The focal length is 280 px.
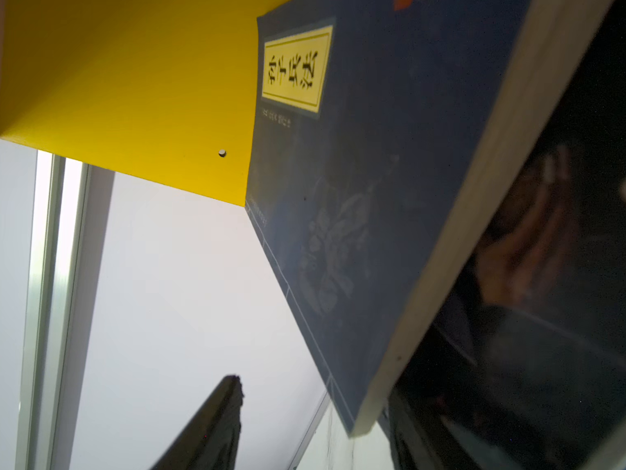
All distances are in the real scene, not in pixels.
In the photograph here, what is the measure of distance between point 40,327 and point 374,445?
0.403 m

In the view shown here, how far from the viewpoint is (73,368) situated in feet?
1.071

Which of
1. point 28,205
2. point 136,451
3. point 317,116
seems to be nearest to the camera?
point 317,116

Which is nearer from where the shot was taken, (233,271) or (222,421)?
(222,421)

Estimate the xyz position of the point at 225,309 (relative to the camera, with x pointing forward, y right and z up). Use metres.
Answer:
(0.370, -0.117, -0.092)

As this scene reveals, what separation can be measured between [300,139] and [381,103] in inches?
2.40

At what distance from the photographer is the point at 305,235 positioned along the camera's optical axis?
0.119 m

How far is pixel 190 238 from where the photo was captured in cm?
31.3

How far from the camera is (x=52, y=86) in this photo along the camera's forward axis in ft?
0.548

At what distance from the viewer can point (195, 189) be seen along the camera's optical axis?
22.6 centimetres

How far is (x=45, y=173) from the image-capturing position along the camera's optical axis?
21.8 centimetres

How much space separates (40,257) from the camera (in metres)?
0.239

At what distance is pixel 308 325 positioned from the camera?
112 millimetres

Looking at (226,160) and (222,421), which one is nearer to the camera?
(222,421)

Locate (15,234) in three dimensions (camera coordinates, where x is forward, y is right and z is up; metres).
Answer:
(0.248, -0.270, 0.000)

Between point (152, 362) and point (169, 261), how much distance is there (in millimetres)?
145

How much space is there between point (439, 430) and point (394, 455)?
0.031 metres

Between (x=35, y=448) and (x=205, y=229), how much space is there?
309 mm

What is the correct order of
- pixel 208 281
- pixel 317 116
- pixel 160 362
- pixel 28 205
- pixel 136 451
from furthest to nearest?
pixel 136 451 → pixel 160 362 → pixel 208 281 → pixel 28 205 → pixel 317 116

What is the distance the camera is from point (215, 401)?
0.260 feet

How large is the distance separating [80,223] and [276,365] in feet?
1.066

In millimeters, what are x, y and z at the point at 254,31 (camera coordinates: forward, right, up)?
(193, -42, 135)

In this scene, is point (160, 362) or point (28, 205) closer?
point (28, 205)
